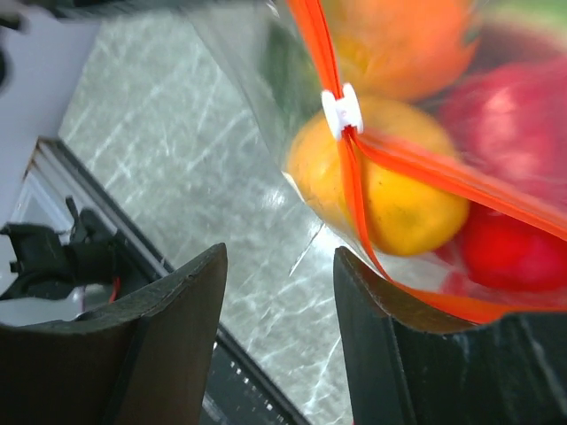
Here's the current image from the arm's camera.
Input: tcp to the white slider at (338,112) along the approach axis, how far
Give it in centimetres.
Output: 1.4cm
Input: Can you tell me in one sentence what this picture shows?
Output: Dark gripper fingers are near a clear bag with an orange zip and a small white slider, with rounded yellow, orange and red items inside, above a speckled grey surface.
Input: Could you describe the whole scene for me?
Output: A clear bag holding rounded, colourful items fills the upper right, and a bright strip with a small slider runs along its edge. Two dark gripper fingers reach in from the bottom over a speckled grey surface. On the left there is a dark edge to the surface, with black mechanical-looking parts nearby.
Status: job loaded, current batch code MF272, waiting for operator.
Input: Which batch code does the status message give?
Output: The batch code is MF272.
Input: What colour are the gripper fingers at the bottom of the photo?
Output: Black or dark grey
